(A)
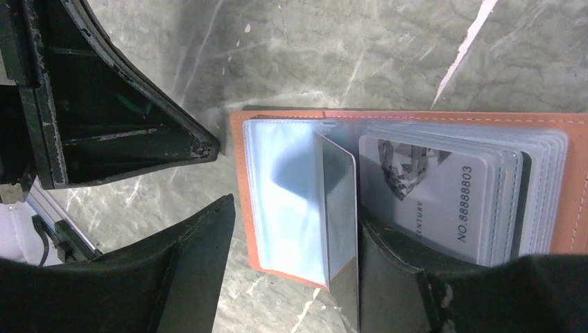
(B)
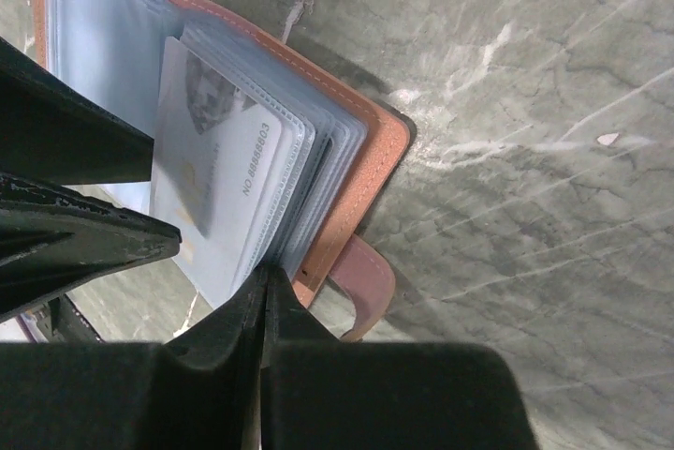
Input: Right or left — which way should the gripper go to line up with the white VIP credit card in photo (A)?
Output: right
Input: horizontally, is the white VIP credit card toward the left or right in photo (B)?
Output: left
